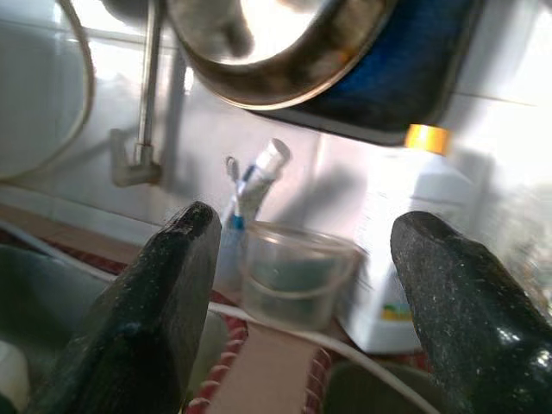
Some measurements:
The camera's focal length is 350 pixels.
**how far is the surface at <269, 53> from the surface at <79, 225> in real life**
15 in

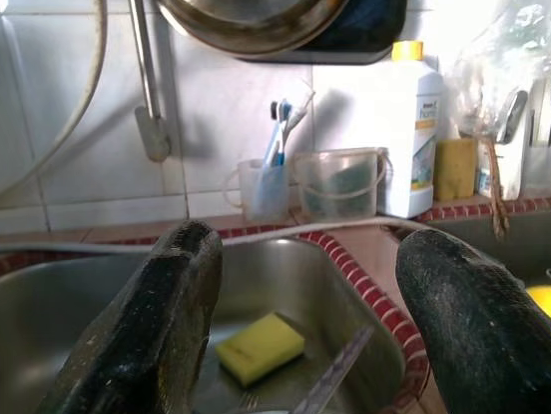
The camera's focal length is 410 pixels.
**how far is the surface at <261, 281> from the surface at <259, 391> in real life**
5 in

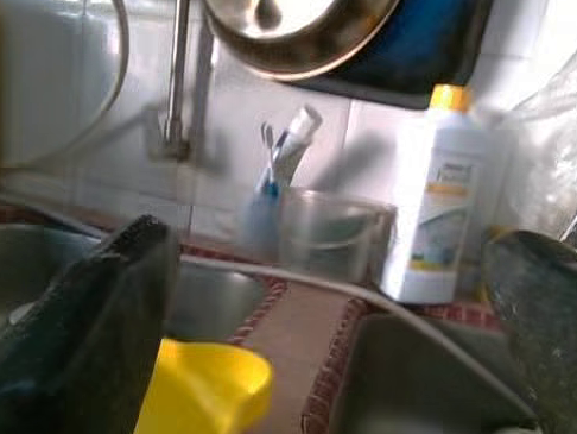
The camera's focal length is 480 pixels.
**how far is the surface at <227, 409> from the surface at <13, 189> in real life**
27 in

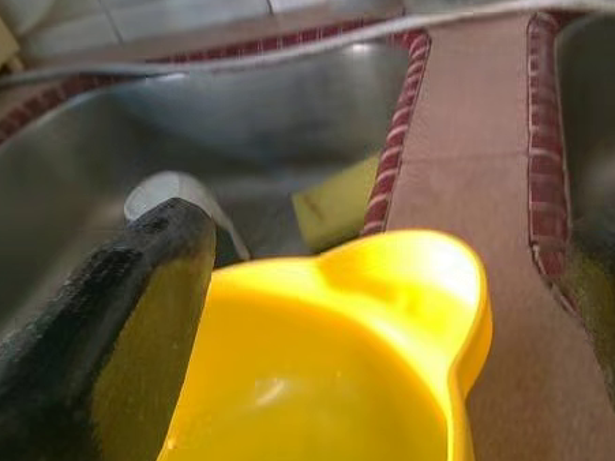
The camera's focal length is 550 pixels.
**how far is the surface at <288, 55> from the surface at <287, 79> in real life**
1 in

